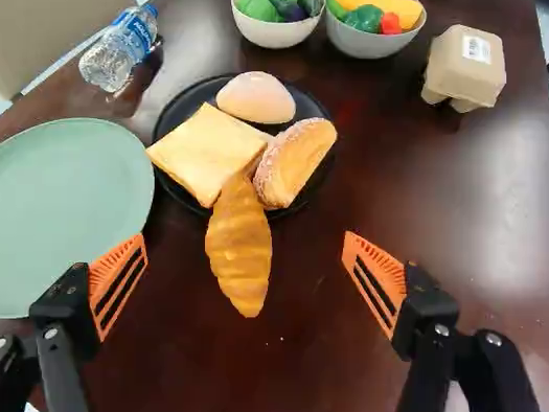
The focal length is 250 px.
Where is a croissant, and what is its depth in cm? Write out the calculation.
Location: (239, 246)
Edge pixels: (228, 177), (248, 317)
Span in the image = sqrt((248 - 228)**2 + (317 - 177)**2) = 141 px
Actual span ~ 14.2 cm
Depth = focal length * actual span / span in the image = 250 * 14.2 / 141 = 25.2 cm
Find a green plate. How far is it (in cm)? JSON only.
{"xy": [42, 209], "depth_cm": 31.1}
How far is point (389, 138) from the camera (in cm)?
36.4
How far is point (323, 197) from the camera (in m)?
0.32
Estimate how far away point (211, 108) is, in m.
0.35
